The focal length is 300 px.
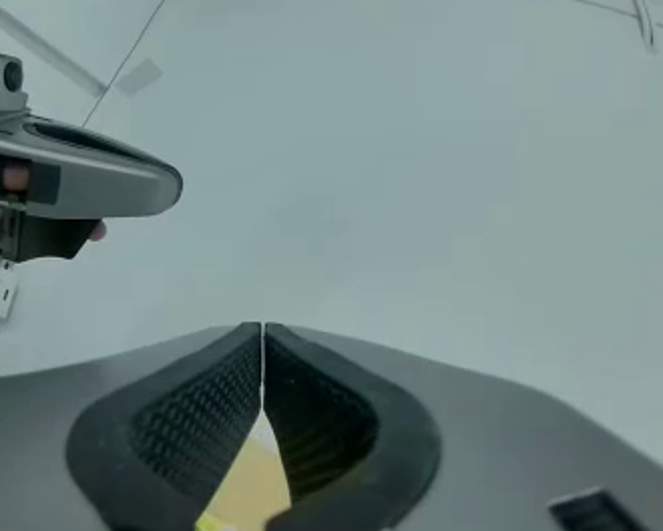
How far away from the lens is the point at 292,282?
0.753 metres

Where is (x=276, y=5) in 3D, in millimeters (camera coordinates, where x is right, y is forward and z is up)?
(-167, 846, 954)

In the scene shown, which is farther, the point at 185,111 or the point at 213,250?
the point at 185,111

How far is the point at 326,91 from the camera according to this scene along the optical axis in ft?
2.556

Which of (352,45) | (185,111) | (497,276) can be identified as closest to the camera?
(497,276)

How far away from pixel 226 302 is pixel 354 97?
2.155 ft

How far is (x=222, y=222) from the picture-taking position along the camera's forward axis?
0.805m

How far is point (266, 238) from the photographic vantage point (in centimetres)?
77.6

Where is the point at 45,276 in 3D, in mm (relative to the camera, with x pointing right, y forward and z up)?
(-1138, 940, -131)

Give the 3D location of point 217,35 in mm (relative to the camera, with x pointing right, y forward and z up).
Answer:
(-417, 890, 876)

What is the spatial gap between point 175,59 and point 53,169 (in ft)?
4.061

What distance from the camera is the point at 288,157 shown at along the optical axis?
30.83 inches

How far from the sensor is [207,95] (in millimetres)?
866

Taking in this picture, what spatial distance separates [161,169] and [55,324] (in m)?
1.243

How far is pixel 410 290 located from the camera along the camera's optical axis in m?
0.700

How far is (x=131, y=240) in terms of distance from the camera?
0.864m

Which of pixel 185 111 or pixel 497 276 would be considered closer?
pixel 497 276

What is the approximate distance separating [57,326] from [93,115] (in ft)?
2.800

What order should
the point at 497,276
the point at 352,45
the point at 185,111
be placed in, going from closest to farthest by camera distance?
the point at 497,276
the point at 352,45
the point at 185,111

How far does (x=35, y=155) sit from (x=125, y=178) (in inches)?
1.74

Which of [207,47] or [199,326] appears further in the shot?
[207,47]

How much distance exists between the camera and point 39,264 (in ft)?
3.149

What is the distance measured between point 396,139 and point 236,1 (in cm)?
94.4
